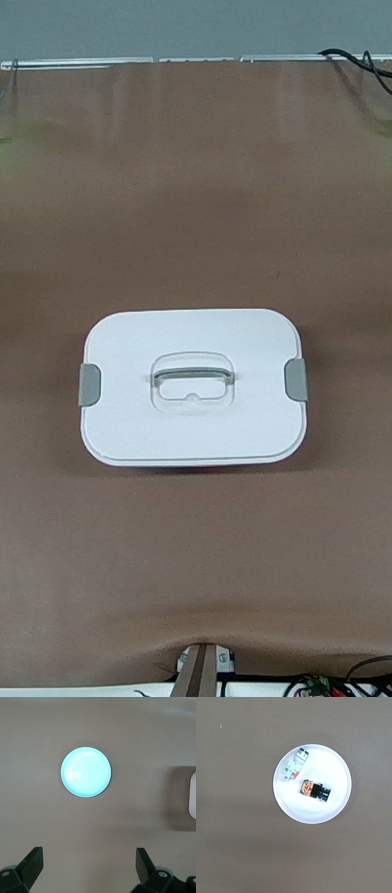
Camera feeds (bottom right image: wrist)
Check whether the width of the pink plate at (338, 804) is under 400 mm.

yes

